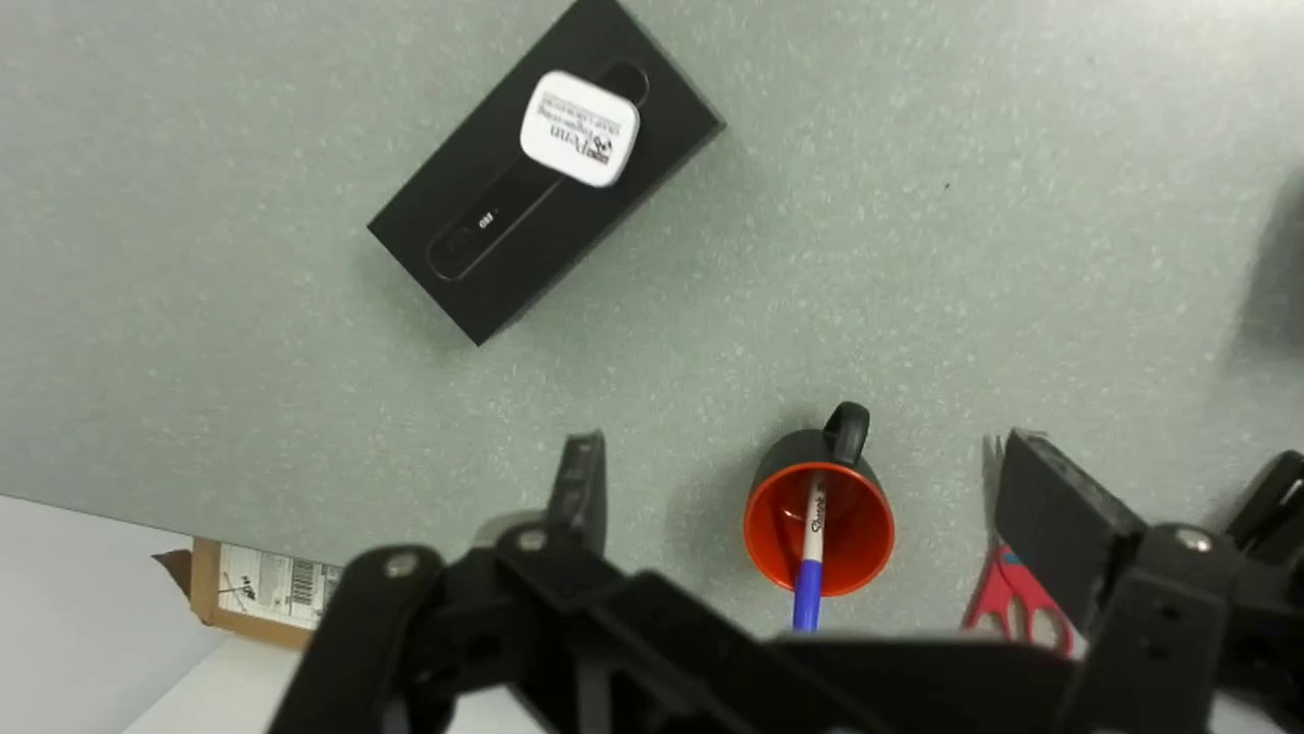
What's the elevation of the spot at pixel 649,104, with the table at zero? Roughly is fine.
74 mm

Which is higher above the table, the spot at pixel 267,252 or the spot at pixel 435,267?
The spot at pixel 435,267

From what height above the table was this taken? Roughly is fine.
508 mm

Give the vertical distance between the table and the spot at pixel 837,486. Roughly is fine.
19 mm

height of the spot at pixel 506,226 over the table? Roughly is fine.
74 mm

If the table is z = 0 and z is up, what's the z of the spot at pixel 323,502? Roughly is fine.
0 mm

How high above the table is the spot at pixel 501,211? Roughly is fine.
75 mm

